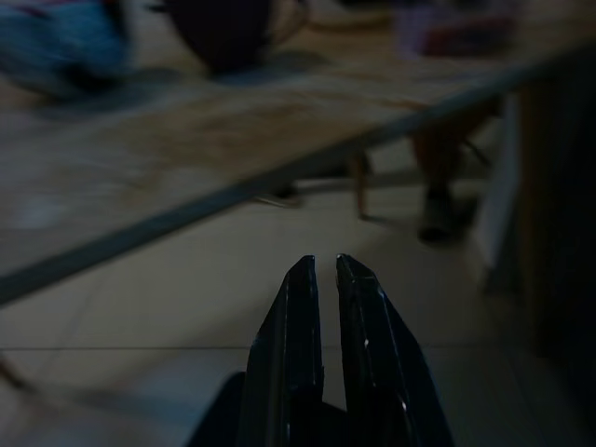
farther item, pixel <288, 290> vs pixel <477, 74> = pixel <477, 74>
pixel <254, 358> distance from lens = 8 centimeters
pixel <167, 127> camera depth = 25 centimeters
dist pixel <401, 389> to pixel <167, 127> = 23 centimeters
